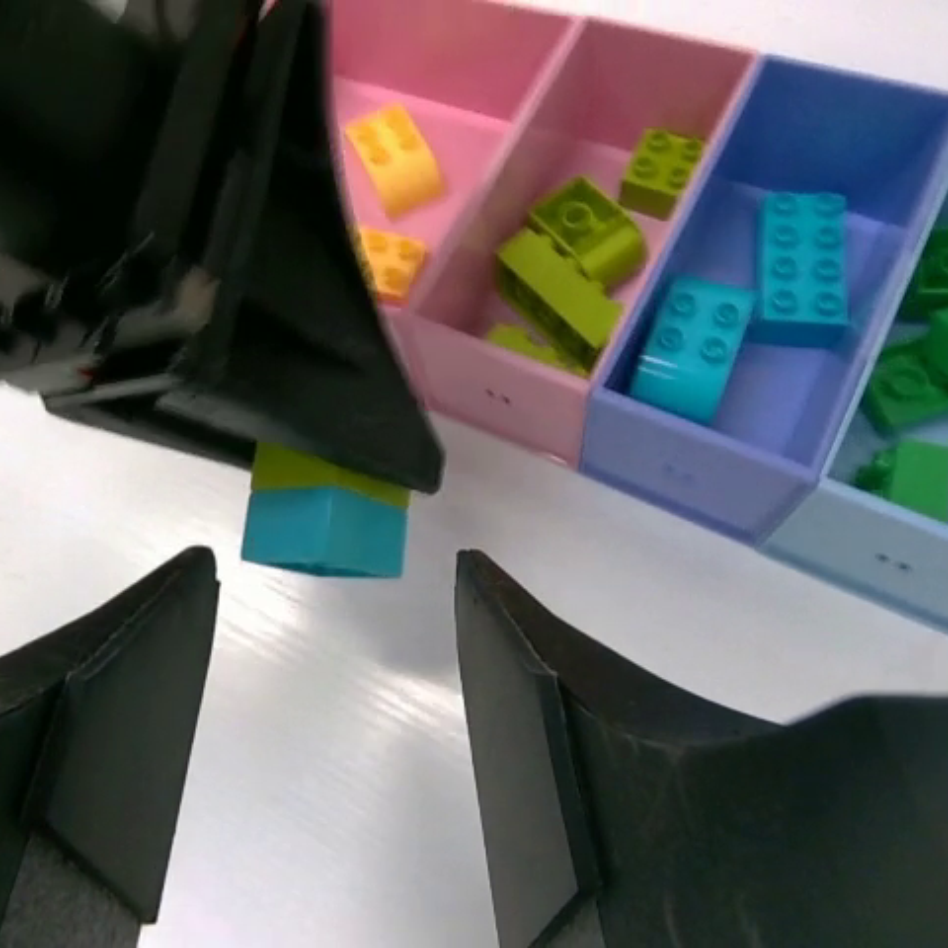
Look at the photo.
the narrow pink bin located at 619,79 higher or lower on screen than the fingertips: Higher.
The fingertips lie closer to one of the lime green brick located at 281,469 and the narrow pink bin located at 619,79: the lime green brick.
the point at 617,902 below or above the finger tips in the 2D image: Below.
